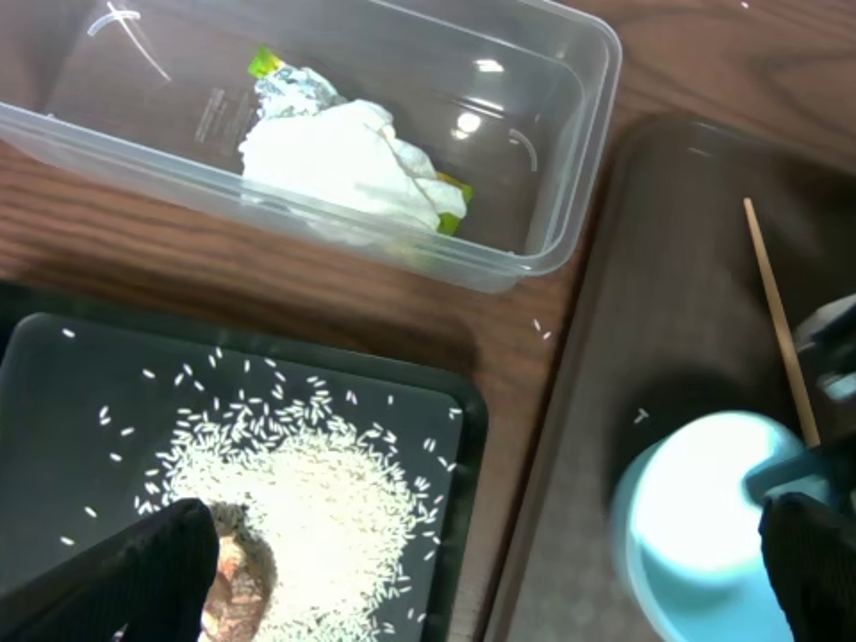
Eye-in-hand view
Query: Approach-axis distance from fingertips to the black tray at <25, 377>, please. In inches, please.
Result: 7.6 inches
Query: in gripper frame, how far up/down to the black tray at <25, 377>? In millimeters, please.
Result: down by 90 millimeters
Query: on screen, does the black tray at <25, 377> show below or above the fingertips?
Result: above
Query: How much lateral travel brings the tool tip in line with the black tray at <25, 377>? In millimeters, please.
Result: left by 250 millimeters
